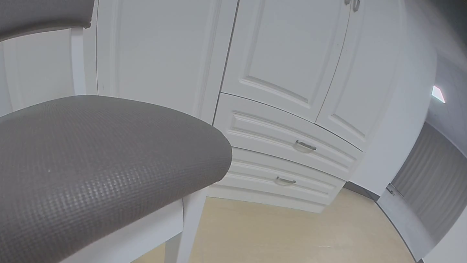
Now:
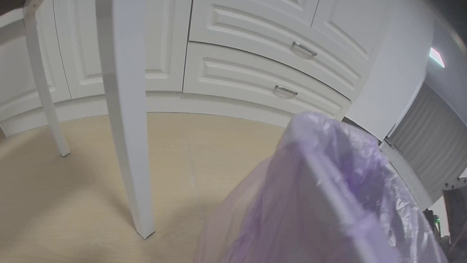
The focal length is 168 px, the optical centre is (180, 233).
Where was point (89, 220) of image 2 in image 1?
out of view
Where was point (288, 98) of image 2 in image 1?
[287, 185]
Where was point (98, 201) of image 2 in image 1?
out of view
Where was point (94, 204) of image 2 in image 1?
out of view
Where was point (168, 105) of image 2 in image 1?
hidden
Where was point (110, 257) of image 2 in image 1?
out of view
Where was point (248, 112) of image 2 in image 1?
[252, 197]
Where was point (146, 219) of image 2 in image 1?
out of view
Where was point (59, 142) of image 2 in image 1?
hidden
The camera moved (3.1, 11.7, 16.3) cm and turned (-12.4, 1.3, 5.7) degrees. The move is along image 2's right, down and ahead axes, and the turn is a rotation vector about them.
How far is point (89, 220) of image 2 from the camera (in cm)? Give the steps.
Same point in image 1: out of view, so can't triangulate
Depth ≈ 30.6 cm
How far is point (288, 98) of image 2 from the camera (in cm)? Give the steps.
Same point in image 1: (287, 185)
Lens distortion: too large to triangulate
Depth ≈ 48.3 cm
